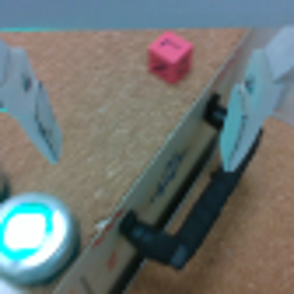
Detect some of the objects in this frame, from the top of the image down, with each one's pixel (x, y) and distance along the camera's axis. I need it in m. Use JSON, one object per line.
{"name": "red cube", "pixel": [169, 57], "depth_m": 0.380}
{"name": "round silver button light", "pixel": [36, 232], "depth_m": 0.278}

